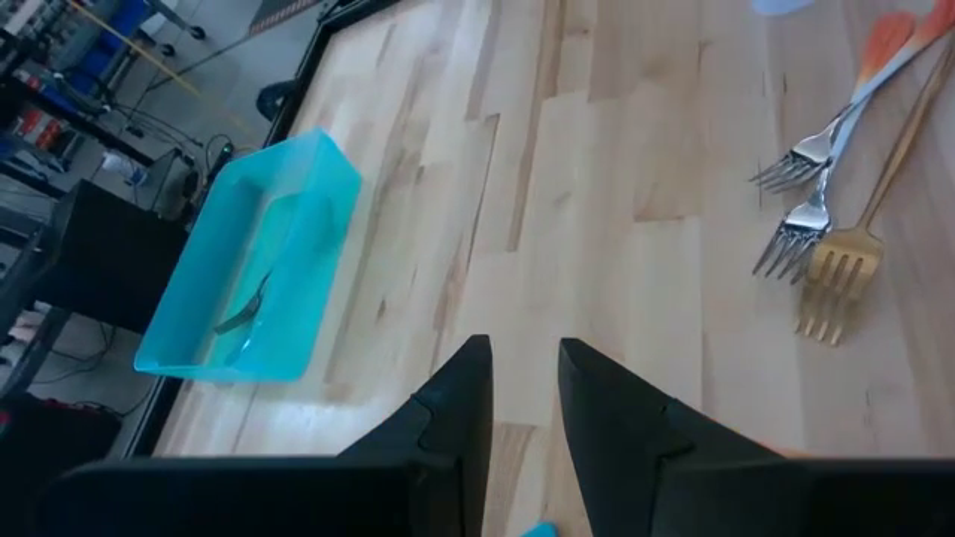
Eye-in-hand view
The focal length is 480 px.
A graduated filter darkens the photo progressively toward its top edge. Which of the gold utensil at <846, 255> or the fork at <803, 161> gets darkened more?

the fork

Would the gold handle at <933, 87> be in the half of this photo touching the neighbouring image if the neighbour went on the right?

yes

Scanning this photo from top to bottom, which do you reach first, the gold utensil at <846, 255> or the fork at <803, 161>?

the fork

To reach the gold handle at <933, 87> from the image centre, should the gripper move towards or away from the image's left edge?

away from

